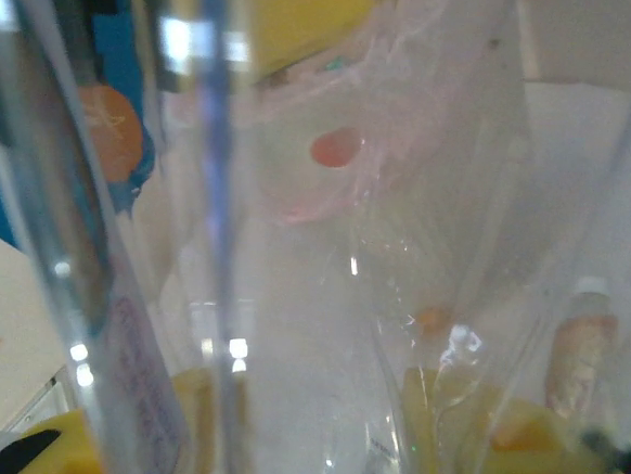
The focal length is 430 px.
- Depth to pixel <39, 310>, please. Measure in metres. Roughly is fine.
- ~0.69 metres
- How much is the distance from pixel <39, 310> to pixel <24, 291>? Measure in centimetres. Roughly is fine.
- ~4 centimetres
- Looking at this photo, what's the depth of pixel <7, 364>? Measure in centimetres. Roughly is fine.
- ~69 centimetres
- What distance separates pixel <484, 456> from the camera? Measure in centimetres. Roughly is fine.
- ~6 centimetres
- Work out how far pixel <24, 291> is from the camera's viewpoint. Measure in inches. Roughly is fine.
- ~26 inches
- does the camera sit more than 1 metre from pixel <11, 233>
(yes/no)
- No
